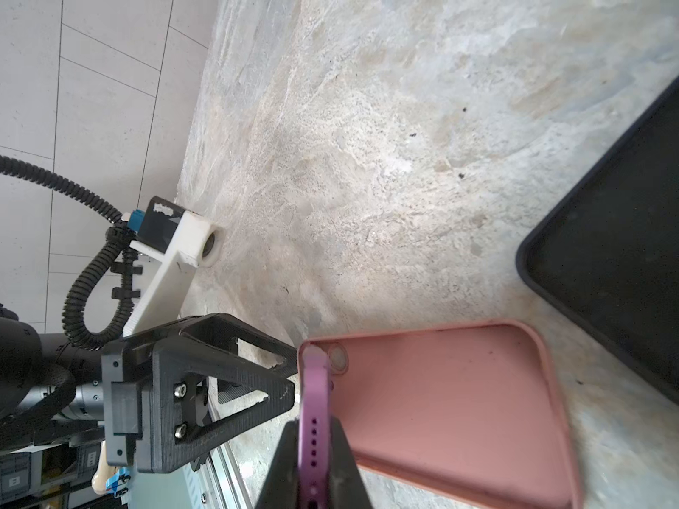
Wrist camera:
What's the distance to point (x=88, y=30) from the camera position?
Maybe 37.6cm.
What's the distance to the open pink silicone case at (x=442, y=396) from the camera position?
Maybe 14.8cm.
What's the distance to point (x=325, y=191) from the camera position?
Maybe 22.3cm.
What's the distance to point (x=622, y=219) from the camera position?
Maybe 11.4cm.
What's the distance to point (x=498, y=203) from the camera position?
Maybe 14.4cm.
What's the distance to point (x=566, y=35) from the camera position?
Maybe 13.6cm.
